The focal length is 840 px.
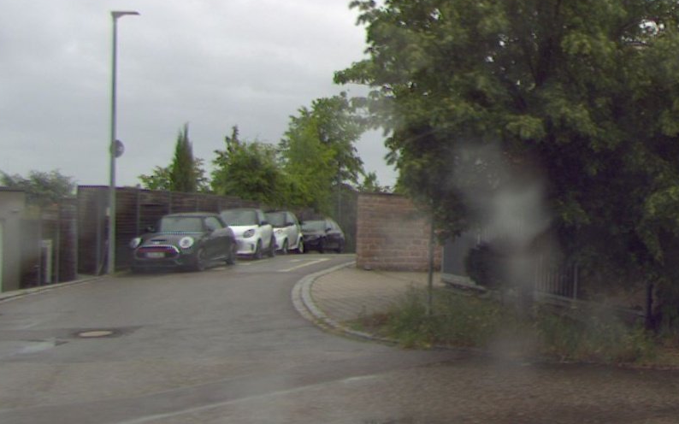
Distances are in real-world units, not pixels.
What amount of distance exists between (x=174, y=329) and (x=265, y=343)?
2072 millimetres

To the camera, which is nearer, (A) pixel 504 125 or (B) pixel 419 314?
(A) pixel 504 125

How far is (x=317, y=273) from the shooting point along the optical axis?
1821 cm

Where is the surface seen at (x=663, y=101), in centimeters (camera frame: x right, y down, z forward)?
(359, -121, 894)

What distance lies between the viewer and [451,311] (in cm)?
1081

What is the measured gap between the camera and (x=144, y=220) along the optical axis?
2194 centimetres

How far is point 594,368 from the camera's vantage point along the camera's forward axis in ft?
31.0

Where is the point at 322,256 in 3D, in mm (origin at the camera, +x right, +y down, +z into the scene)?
(-374, 1139, 22809)

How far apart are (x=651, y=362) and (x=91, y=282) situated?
11.8m

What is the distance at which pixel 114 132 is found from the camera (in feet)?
71.9

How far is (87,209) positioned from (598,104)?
1575 centimetres

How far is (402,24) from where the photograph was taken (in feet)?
35.7

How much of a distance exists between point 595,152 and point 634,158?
49cm

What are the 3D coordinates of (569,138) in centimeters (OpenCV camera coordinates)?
(275, -87, 987)

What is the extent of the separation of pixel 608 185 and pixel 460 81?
2.22 meters

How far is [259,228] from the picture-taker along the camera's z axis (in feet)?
89.9

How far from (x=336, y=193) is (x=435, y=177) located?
38478mm

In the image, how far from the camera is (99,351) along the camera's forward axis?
9.89 m

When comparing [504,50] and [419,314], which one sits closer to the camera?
[504,50]

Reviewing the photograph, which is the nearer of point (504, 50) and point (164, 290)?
point (504, 50)

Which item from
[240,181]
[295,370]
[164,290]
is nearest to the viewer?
[295,370]

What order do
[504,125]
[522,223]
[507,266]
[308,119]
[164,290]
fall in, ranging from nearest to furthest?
1. [504,125]
2. [507,266]
3. [522,223]
4. [164,290]
5. [308,119]

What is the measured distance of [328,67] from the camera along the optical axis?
102 feet
